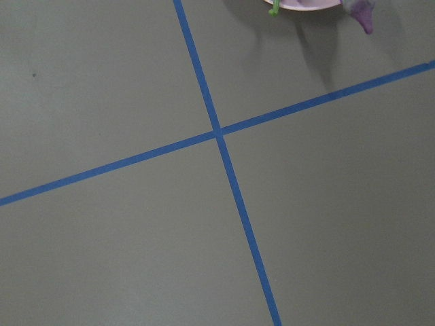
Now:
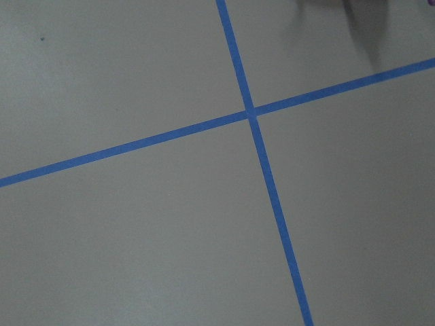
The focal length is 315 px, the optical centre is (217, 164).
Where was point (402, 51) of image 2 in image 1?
[351, 72]
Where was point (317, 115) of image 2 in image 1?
[277, 133]
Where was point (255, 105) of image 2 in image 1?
[221, 126]
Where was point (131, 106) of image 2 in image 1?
[112, 131]
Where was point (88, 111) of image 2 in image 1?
[75, 136]
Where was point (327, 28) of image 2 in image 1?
[282, 54]
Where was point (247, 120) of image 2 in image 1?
[214, 139]
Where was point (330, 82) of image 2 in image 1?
[288, 103]
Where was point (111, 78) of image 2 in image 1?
[94, 106]
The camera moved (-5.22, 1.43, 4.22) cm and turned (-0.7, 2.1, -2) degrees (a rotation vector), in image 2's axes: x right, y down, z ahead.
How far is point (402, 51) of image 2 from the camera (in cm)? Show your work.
Same point in image 1: (351, 72)
Lens distortion: small
Corrected for the turn = (351, 72) rotated by (0.7, -2.1, 2) degrees = (341, 74)
Disparity in x = 341 - 402 = -61 px
Pixels from centre = 341 - 217 = 124 px
Depth = (focal length * move right - pixels from centre * move ahead) / disparity = (315 * (-5.22) - 124 * 4.22) / (-61) = (-1644.3 - 523.28) / (-61) = -2167.58 / (-61) = 35.5 cm
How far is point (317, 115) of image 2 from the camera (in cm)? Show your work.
Same point in image 1: (277, 133)
Lens distortion: small
Corrected for the turn = (277, 133) rotated by (0.7, -2.1, 2) degrees = (266, 131)
Disparity in x = 266 - 317 = -51 px
Pixels from centre = 266 - 217 = 49 px
Depth = (focal length * move right - pixels from centre * move ahead) / disparity = (315 * (-5.22) - 49 * 4.22) / (-51) = (-1644.3 - 206.78) / (-51) = -1851.08 / (-51) = 36.3 cm
